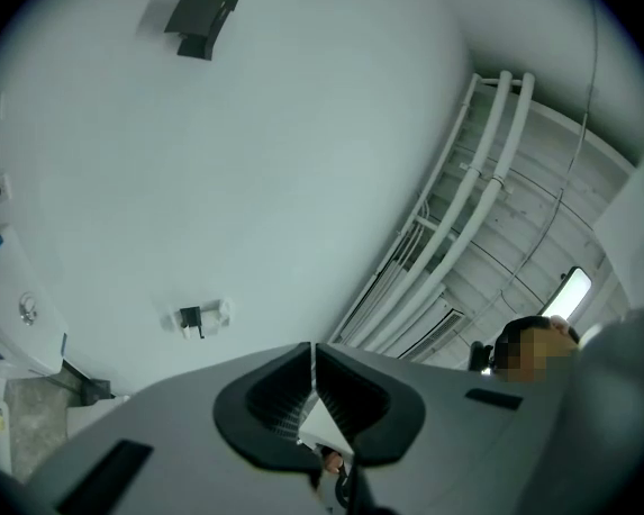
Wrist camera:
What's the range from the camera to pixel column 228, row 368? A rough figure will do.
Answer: 7 centimeters
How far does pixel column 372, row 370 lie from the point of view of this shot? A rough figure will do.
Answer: 7 centimeters
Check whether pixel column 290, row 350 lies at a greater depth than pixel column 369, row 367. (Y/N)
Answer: Y
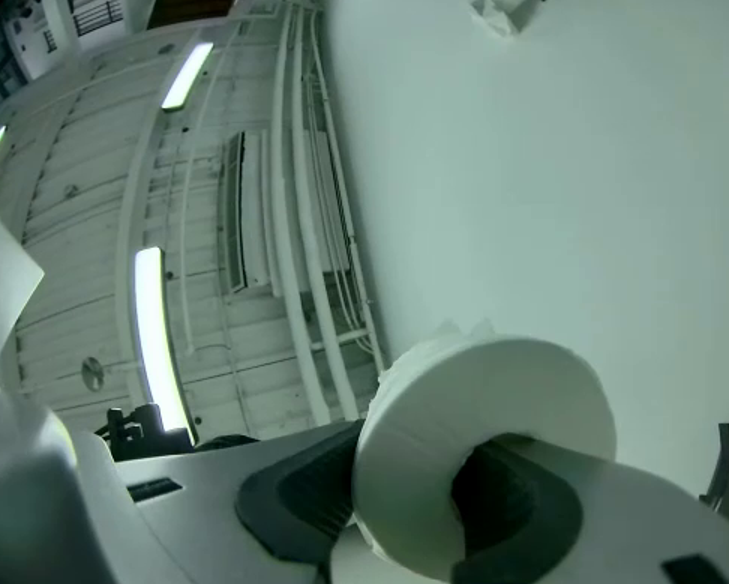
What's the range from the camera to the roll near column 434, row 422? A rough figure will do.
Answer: 6 centimeters
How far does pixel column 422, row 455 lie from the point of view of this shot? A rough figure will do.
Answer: 6 centimeters
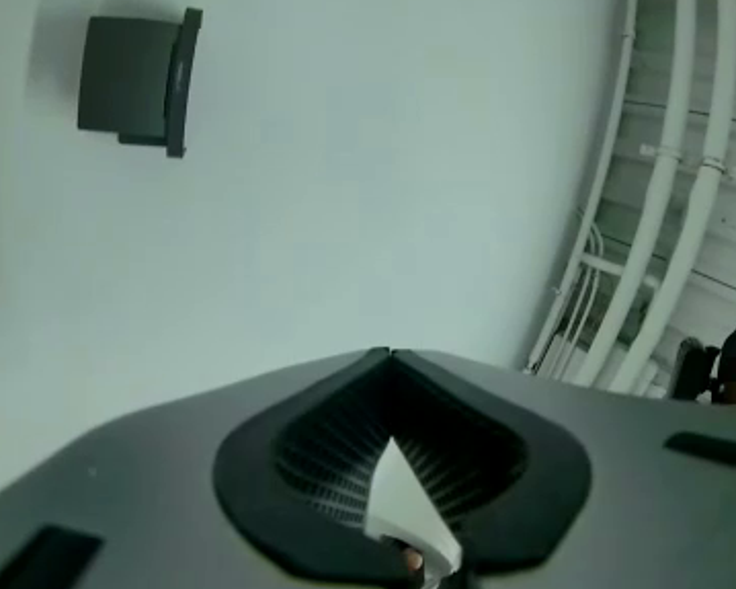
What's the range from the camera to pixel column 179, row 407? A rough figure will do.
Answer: 8 centimeters
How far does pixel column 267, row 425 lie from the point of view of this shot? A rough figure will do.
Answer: 7 centimeters
